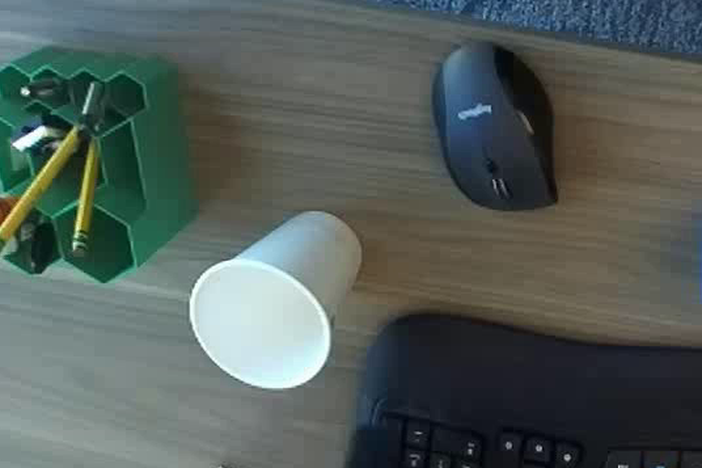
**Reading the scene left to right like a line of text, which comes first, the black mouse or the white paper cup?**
The white paper cup

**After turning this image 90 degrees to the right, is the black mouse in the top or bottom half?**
Bottom

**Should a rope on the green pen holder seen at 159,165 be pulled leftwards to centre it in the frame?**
No

